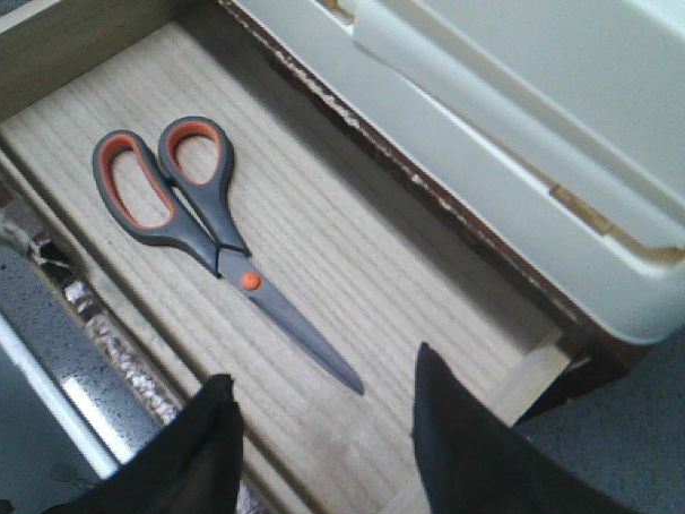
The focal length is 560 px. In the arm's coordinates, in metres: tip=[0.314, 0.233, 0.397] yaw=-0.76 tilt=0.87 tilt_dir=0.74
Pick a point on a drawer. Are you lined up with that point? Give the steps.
Drawer: pixel (60, 74)
Spot straight below the gripper: (307, 497)
Offset right in the picture ≈ -0.142 m
Offset up in the picture ≈ 0.225 m
Picture right, in the arm's axes = (cos(yaw), sin(yaw)) = (cos(-0.76), sin(-0.76)) = (0.725, -0.689)
Picture up, in the arm's axes = (-sin(yaw), cos(yaw)) = (0.689, 0.725)
Move = offset right × picture right + offset up × picture up = -0.142 × (0.725, -0.689) + 0.225 × (0.689, 0.725) = (0.052, 0.261) m
Target = tip + move = (0.314, 0.233) + (0.052, 0.261) = (0.366, 0.494) m
Length of the move = √(0.052² + 0.261²) = 0.266 m
Lined up (within 0.02 m)? 0.266 ≥ 0.02, so no
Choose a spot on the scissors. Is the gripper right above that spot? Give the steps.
Scissors: pixel (216, 246)
Spot straight below the gripper: (307, 497)
Offset right in the picture ≈ -0.047 m
Offset up in the picture ≈ 0.119 m
Picture right, in the arm's axes = (cos(yaw), sin(yaw)) = (cos(-0.76), sin(-0.76)) = (0.725, -0.689)
Picture up, in the arm's axes = (-sin(yaw), cos(yaw)) = (0.689, 0.725)
Move = offset right × picture right + offset up × picture up = -0.047 × (0.725, -0.689) + 0.119 × (0.689, 0.725) = (0.048, 0.119) m
Target = tip + move = (0.314, 0.233) + (0.048, 0.119) = (0.362, 0.352) m
Length of the move = √(0.048² + 0.119²) = 0.128 m
Lined up (within 0.02 m)? 0.128 ≥ 0.02, so no
